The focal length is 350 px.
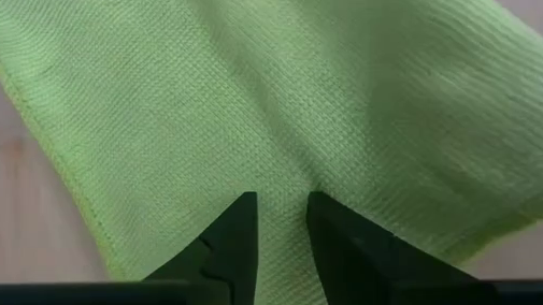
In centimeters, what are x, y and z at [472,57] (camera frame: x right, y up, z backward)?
(5.3, 2.5, -9.4)

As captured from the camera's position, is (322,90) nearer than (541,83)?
No

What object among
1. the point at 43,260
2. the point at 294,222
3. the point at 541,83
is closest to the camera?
the point at 541,83

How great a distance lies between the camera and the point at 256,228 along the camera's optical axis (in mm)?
87

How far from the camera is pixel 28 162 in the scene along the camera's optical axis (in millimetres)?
135

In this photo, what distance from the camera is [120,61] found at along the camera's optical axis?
0.418 feet

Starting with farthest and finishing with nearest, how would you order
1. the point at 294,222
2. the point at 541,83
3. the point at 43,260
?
1. the point at 43,260
2. the point at 294,222
3. the point at 541,83

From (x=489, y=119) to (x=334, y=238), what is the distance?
0.171 ft

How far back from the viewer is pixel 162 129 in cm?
12.3

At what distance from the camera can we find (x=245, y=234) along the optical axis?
3.02 inches

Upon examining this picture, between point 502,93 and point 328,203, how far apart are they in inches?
2.09

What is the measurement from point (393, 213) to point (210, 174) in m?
0.059

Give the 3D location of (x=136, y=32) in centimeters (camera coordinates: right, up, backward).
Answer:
(-5.0, 4.4, -12.7)

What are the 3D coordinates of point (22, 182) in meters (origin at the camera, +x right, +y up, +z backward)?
(-0.100, -0.012, -0.136)

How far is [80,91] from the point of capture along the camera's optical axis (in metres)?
0.130

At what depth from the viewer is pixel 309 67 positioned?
0.365 feet

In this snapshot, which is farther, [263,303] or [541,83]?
[263,303]

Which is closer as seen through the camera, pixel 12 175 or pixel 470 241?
pixel 470 241

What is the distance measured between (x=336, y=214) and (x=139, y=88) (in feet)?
0.274

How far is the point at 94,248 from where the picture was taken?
12.8cm

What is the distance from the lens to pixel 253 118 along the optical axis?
11.6 cm

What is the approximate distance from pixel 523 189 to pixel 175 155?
10.3 cm

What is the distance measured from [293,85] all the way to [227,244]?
59 millimetres
